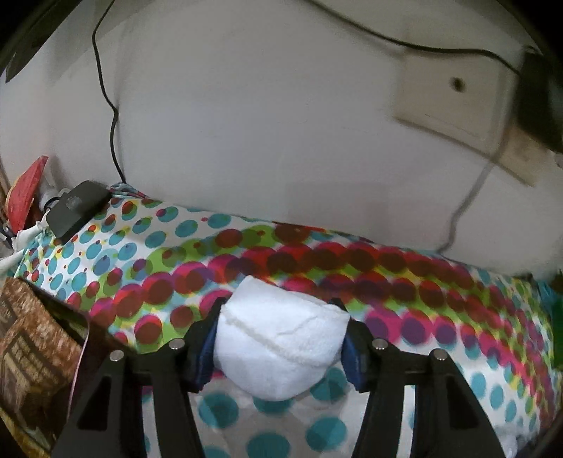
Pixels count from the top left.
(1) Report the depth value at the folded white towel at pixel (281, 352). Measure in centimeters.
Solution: 8.0
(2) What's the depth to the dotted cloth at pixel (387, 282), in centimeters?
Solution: 16.3
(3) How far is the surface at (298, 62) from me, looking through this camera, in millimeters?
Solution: 110
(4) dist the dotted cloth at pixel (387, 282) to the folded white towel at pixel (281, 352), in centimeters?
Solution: 12.3
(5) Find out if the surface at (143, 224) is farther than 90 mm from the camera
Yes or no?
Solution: yes
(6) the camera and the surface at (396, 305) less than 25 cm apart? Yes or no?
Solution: yes
